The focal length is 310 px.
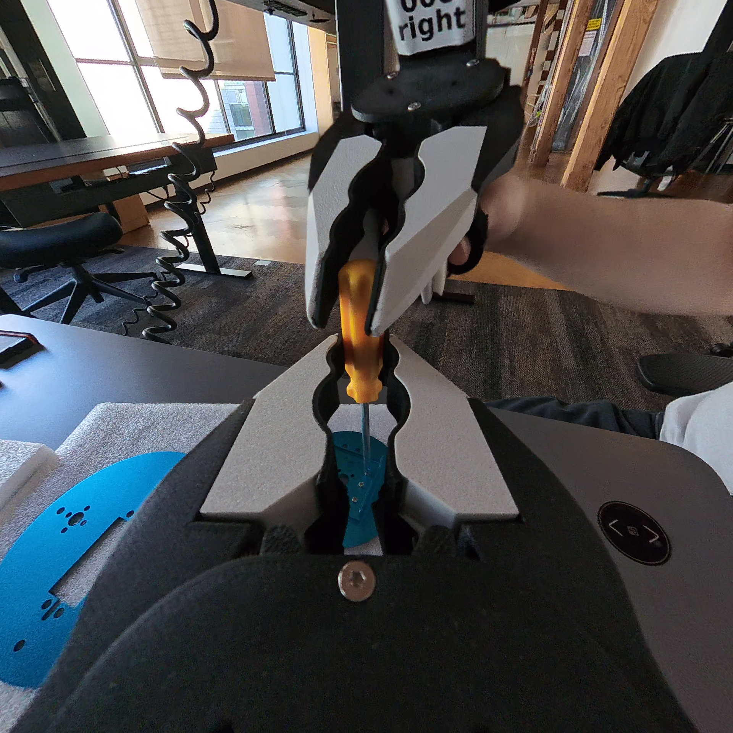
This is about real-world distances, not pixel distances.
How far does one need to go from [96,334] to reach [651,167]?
3753 mm

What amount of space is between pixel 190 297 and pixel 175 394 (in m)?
1.870

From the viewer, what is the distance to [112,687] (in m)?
0.040

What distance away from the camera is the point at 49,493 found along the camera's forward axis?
0.207 metres

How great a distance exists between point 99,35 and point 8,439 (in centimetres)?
461.8

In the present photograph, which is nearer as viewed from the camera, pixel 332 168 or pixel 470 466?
pixel 470 466

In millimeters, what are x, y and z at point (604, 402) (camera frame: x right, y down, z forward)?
(323, 48, 418)

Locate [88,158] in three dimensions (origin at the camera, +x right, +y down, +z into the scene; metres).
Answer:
(-0.952, -0.713, 1.053)

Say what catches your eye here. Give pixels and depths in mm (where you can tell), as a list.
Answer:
- coiled cable [180, 233]
- orange-handled screwdriver [361, 317]
- small blue disc [357, 515]: 186 mm

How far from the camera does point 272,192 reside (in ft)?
12.349

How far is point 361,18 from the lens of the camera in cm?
39.4

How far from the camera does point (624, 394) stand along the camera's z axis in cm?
119.2

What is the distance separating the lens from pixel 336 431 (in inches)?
9.13

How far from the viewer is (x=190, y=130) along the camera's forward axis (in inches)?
151.72

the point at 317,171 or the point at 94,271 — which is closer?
the point at 317,171

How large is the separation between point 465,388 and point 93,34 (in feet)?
14.903

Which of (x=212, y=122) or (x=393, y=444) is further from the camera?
(x=212, y=122)

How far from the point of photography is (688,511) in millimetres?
188
